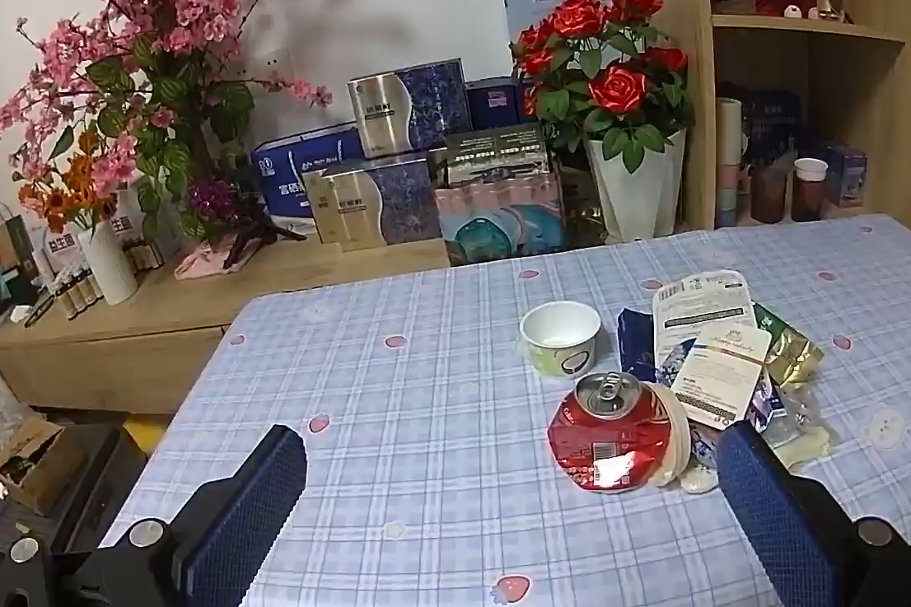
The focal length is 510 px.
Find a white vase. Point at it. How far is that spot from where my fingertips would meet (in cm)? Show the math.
Where the fingertips would meet: at (505, 412), depth ≈ 13.1 cm
White vase: at (637, 193), depth ≈ 79.6 cm
Ahead = object depth - fingertip depth = 79.6 - 13.1 = 66.5 cm
Right of the fingertips ≈ 21.4 cm
Down from the fingertips ≈ -17.5 cm
Distance = √(ahead² + right² + down²) = √(66.5² + 21.4² + (-17.5)²) = 72.0 cm
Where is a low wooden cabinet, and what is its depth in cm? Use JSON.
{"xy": [122, 326], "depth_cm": 88.2}
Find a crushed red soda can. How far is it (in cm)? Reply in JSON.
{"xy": [608, 432], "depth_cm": 36.7}
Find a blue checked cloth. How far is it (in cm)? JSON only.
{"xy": [427, 475], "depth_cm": 44.9}
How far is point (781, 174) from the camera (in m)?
0.838
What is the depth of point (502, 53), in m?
1.003
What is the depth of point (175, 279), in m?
1.029
